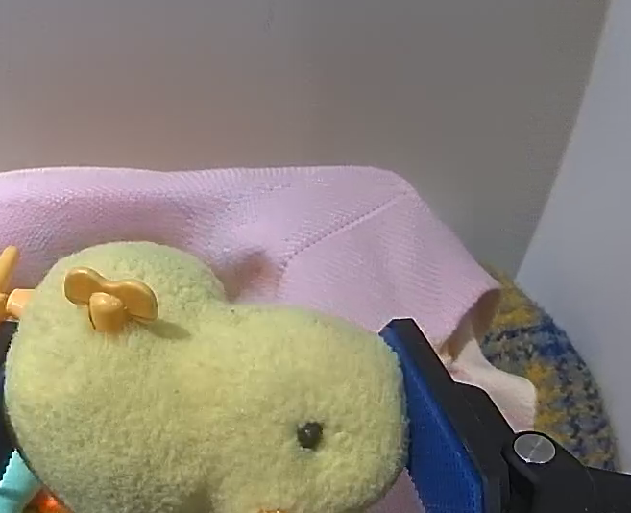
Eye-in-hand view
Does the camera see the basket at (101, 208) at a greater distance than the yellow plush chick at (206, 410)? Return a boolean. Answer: True
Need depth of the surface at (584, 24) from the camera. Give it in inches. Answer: 12.8 in.
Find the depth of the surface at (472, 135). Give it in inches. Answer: 15.2 in.
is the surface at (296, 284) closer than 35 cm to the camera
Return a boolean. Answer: True
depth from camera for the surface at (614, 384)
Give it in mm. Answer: 350 mm.
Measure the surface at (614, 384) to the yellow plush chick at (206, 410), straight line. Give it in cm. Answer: 34.7 cm.
